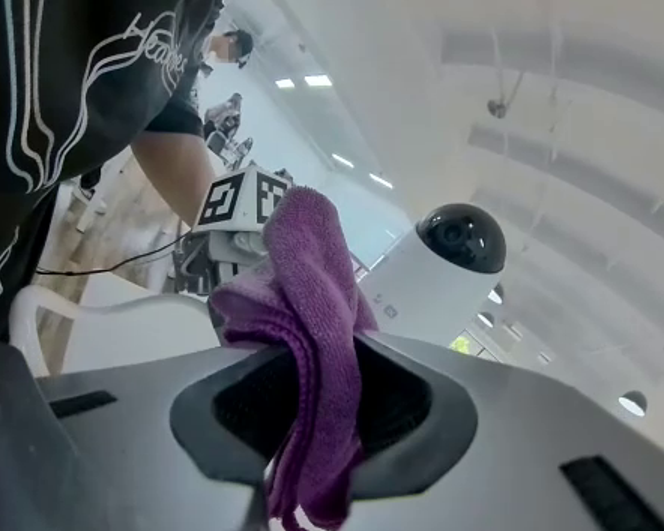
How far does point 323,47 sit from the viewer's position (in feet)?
5.43

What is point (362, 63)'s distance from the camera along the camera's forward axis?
1902 mm

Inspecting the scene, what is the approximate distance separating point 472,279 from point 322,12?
2.73 metres

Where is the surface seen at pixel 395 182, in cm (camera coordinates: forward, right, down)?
(339.9, 103.8, -131.5)

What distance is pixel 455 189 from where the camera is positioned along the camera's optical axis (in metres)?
4.12

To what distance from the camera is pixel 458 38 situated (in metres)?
1.61

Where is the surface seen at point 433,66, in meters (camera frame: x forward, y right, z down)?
(2.139, 1.386, -2.561)

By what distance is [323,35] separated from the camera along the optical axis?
1.55 metres

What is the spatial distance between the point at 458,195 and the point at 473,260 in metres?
5.07

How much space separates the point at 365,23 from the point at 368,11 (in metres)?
0.14

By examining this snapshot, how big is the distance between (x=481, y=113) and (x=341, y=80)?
7.098 feet

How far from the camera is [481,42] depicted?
1.48 m

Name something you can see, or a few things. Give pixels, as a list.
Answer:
- soft purple cloth (304, 291)

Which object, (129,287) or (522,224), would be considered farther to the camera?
(522,224)

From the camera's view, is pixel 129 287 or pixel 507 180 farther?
pixel 507 180

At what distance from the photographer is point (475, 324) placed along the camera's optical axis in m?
6.71

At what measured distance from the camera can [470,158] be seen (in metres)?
3.49

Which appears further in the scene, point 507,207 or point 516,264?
point 516,264
